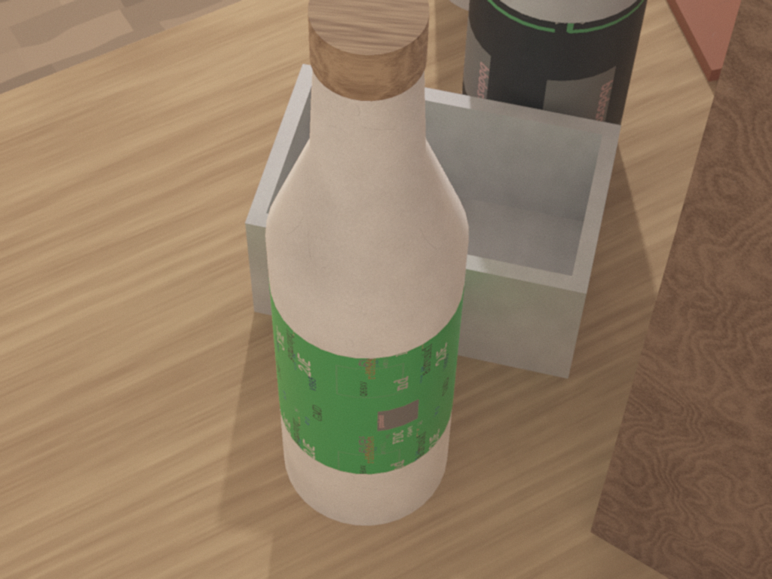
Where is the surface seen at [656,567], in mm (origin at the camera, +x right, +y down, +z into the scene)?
(95, 97, 554)

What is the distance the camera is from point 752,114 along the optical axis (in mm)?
364

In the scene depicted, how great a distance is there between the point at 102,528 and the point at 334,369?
13.5 centimetres

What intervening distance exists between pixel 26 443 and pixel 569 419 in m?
0.201

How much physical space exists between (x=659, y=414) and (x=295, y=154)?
0.190m

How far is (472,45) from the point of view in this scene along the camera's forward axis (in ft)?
1.983

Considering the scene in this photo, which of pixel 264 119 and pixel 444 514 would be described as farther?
pixel 264 119

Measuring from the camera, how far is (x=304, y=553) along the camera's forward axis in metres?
0.558

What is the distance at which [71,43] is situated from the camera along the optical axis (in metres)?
1.917

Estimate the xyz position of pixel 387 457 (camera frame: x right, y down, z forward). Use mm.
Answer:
(0, 56, 523)

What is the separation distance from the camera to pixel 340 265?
1.443 feet

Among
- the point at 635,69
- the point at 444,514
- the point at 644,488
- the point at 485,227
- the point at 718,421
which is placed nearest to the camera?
the point at 718,421

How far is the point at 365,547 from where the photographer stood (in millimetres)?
559

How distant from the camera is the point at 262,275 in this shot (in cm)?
59.1

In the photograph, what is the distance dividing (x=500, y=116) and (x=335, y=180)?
0.184 metres

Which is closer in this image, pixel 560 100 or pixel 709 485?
pixel 709 485

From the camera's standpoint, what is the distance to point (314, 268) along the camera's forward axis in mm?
444

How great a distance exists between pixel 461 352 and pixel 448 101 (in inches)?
3.76

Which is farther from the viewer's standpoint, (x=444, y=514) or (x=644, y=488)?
(x=444, y=514)

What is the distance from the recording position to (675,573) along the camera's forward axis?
548 mm

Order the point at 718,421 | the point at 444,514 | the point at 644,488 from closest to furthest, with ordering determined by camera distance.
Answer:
the point at 718,421, the point at 644,488, the point at 444,514

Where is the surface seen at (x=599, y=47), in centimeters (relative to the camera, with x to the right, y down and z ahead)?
(7.8, -8.8, 57.5)

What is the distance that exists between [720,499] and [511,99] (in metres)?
0.183
